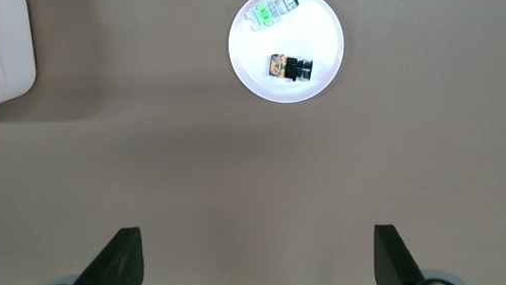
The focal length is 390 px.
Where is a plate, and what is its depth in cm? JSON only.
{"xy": [307, 33], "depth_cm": 64.1}
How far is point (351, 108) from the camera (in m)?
0.66
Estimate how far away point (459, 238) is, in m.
0.69
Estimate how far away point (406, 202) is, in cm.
68.3
